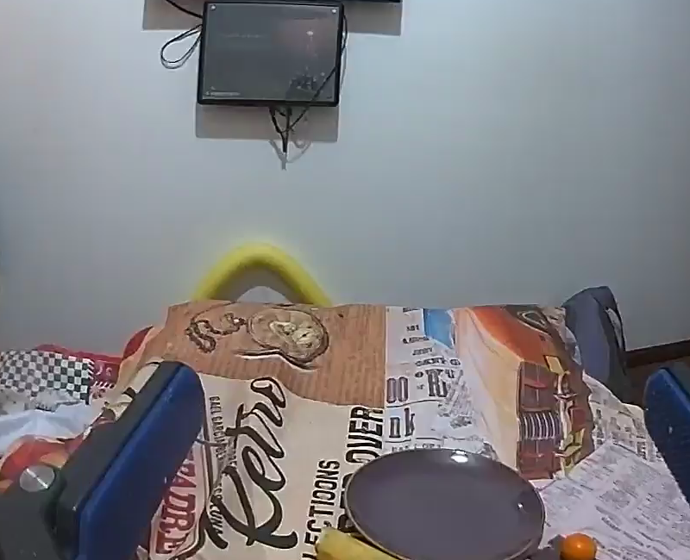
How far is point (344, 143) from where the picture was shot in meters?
1.52

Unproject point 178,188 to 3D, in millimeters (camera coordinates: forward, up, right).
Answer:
(1496, 257, -497)

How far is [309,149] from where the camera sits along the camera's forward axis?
1.51 m

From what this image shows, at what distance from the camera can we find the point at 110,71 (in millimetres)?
1363

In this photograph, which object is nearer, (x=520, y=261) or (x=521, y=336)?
(x=521, y=336)

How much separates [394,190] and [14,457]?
1317mm

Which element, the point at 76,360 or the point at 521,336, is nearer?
the point at 521,336

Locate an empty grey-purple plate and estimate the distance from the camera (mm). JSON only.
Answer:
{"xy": [446, 508], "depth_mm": 503}

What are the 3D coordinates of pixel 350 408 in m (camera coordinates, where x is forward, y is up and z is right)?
(0.697, -0.173, 0.004)

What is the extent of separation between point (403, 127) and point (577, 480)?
1.21 m

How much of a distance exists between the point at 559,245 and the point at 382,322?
1074 mm

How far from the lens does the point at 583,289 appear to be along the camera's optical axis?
5.849 feet

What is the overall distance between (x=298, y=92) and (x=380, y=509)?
3.826ft

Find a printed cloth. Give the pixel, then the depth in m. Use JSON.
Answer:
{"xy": [286, 435], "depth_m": 0.621}

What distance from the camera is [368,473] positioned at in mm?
540

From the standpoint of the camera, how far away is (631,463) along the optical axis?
536mm

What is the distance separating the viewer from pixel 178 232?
60.41 inches

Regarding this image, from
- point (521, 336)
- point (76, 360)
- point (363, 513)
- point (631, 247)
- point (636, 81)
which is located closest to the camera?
point (363, 513)

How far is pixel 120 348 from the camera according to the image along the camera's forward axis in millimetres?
1616
